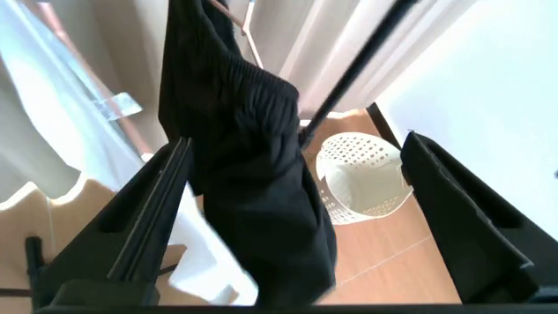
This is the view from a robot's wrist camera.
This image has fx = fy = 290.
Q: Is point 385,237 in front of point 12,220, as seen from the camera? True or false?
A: false
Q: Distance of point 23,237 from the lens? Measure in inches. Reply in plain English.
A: Estimated at 42.3 in.
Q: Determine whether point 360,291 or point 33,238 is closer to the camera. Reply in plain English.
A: Point 33,238.
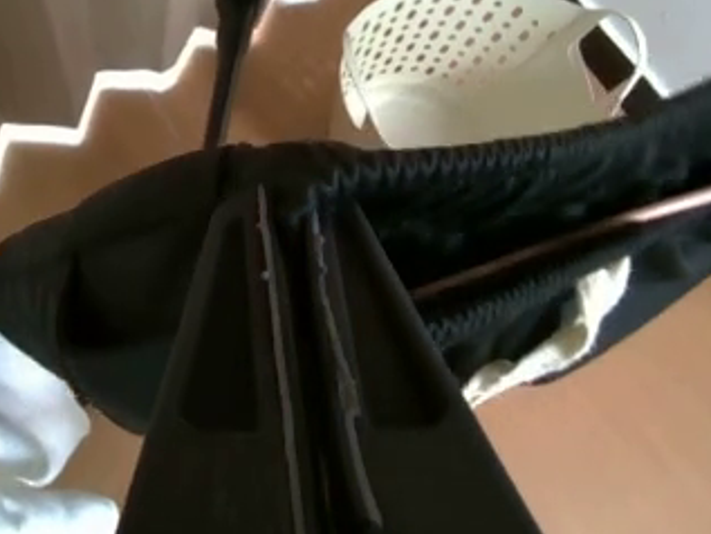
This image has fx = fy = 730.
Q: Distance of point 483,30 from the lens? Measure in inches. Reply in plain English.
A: Estimated at 50.4 in.
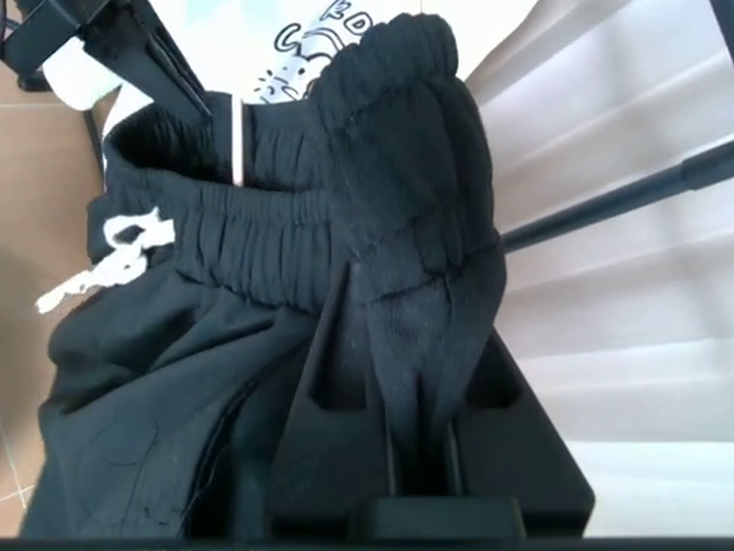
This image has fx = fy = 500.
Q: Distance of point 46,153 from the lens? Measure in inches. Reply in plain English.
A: Estimated at 45.2 in.
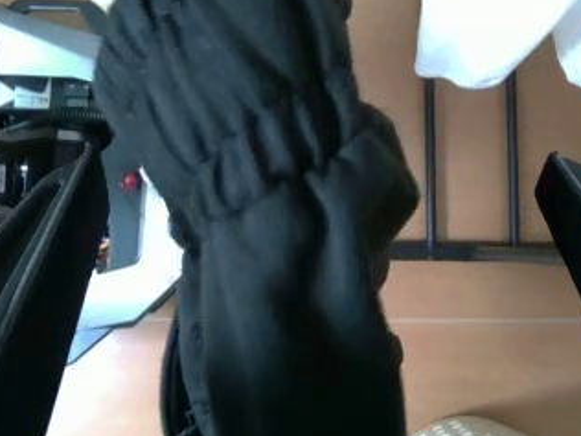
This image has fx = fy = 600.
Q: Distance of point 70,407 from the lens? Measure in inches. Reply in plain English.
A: Estimated at 47.1 in.
